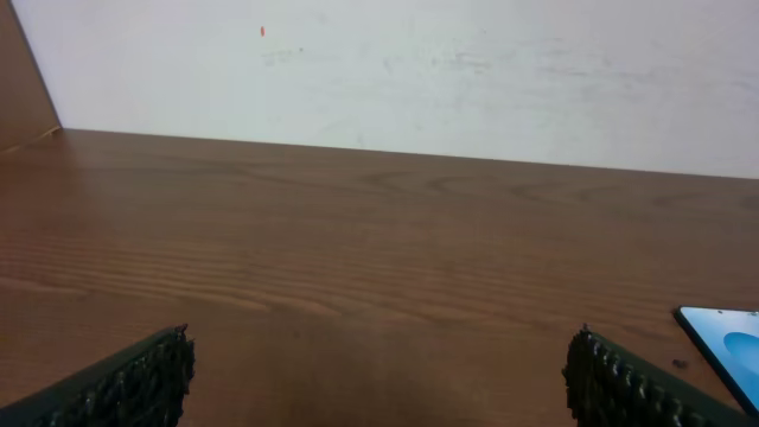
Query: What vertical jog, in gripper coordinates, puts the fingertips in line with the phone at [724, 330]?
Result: 156 mm down
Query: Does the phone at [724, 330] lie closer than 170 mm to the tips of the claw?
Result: nope
